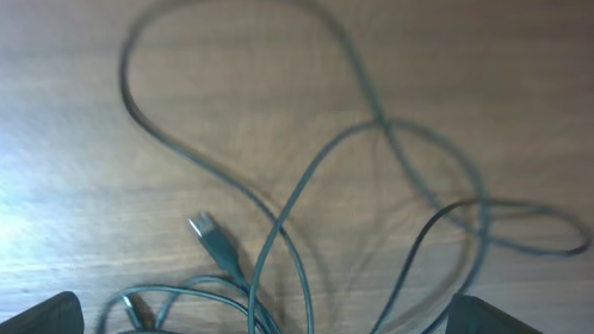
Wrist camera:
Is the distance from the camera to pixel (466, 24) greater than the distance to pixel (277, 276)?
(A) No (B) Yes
B
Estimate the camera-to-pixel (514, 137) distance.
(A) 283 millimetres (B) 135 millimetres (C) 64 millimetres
A
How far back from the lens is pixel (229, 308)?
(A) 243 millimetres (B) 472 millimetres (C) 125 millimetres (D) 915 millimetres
A
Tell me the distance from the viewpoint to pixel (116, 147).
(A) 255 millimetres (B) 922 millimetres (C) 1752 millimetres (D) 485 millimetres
A
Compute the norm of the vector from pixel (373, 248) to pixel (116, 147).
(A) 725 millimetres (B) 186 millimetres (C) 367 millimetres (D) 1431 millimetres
B
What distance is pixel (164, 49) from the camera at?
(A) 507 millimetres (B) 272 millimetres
B
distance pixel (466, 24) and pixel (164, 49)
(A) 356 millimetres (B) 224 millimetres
B
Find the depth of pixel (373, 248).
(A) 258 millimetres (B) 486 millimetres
A
